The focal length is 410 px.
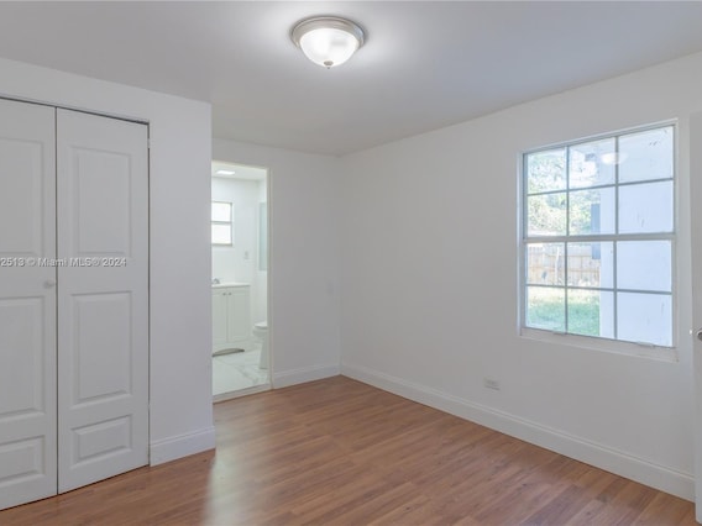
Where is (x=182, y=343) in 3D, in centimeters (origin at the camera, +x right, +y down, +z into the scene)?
(-118, 57, 292)

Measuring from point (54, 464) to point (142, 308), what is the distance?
996mm

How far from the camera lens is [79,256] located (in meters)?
2.56

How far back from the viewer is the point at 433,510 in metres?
2.21

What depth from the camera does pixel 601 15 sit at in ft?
6.05

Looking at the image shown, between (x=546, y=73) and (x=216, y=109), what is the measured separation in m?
2.32

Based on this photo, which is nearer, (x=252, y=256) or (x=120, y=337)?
(x=120, y=337)

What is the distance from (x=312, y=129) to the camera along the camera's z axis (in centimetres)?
367

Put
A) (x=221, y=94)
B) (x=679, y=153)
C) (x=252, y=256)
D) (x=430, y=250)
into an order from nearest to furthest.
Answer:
(x=679, y=153), (x=221, y=94), (x=430, y=250), (x=252, y=256)

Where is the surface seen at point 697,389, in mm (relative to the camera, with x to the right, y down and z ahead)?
(1794, 655, 2068)

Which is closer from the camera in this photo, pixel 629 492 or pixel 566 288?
pixel 629 492

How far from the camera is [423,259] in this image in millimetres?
3852

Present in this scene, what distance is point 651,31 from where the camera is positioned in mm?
1980

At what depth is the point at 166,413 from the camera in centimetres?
285

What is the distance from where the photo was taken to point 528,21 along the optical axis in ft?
6.25

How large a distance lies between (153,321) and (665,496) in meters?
3.29

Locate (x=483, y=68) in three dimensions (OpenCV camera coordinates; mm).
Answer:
(791, -1156, 2414)

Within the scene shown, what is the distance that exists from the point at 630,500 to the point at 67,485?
325 cm

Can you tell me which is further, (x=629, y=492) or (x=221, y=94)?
(x=221, y=94)

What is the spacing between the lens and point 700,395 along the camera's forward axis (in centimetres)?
206

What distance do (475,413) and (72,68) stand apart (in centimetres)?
368

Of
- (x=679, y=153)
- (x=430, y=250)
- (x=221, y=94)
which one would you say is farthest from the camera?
(x=430, y=250)

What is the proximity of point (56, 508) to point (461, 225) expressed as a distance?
3276 millimetres
